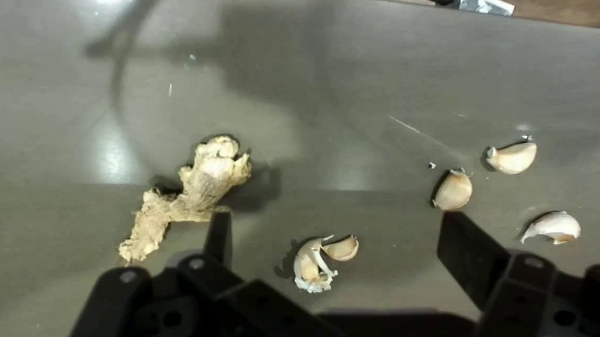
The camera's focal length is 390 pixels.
[request] Would you say the ginger root or the pale clove located at (512, 158) is farther from the camera?
[reply] pale clove
[request] Guess the length of the pale clove located at (512, 158). Measure in centimetres. Digits only.
[reply] 3.4
[request] I'm about to grab the tan clove located at (454, 190). How wide is it in centimetres? Digits only.
[reply] 2.3
[request] Camera distance of the small clove located at (342, 248) in centimetres? Digits only.
[reply] 26.8
